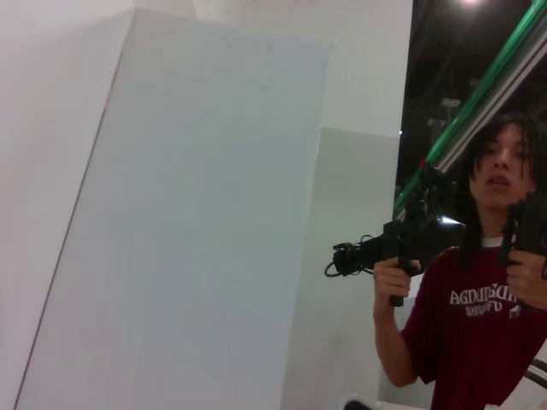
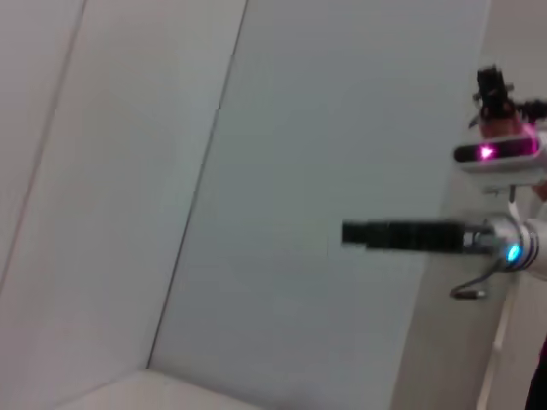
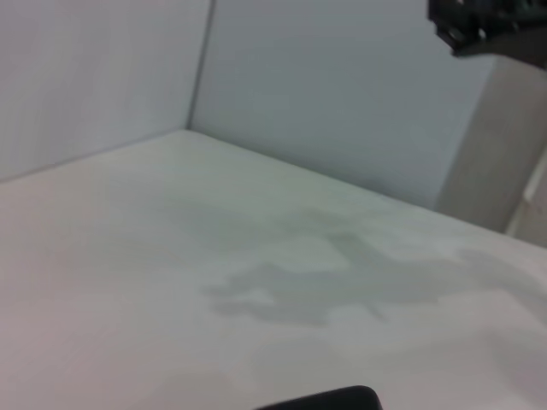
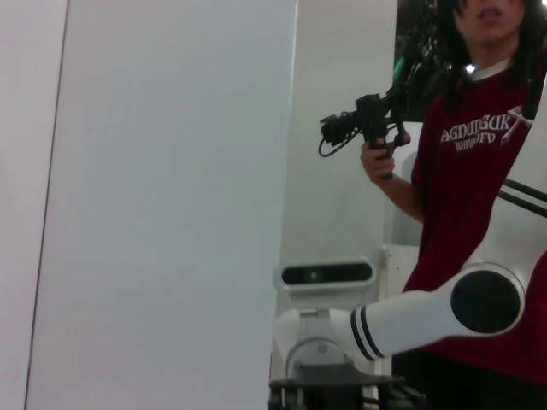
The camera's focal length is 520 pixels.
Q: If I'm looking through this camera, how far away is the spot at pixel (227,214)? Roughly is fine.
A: 35 inches.
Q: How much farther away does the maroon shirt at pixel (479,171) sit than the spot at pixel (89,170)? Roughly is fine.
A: 6 inches.
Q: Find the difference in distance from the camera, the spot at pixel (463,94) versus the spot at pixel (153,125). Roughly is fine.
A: 9 inches.
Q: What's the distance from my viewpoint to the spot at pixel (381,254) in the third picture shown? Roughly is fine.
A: 21 inches.
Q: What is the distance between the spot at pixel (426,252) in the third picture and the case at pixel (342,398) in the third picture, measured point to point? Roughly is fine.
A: 12 inches.
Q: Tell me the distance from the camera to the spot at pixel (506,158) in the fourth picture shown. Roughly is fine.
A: 39 inches.
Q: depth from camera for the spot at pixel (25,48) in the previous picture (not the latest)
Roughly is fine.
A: 17 inches.
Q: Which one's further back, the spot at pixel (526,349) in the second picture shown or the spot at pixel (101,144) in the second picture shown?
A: The spot at pixel (526,349) in the second picture shown.
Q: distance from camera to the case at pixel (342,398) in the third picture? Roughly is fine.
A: 12 inches.
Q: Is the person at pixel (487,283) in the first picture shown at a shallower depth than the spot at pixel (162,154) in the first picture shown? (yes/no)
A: No.
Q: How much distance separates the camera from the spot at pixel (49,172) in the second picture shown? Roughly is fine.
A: 20 inches.
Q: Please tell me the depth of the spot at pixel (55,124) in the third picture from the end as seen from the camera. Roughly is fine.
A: 20 inches.
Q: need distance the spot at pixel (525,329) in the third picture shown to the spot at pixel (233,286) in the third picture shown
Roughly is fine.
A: 11 inches.
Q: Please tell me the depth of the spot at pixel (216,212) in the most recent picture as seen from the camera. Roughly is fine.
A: 35 inches.
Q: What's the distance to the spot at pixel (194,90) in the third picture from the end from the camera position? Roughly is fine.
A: 31 inches.
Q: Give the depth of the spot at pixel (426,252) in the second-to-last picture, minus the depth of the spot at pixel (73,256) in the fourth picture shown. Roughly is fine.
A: -11 inches.
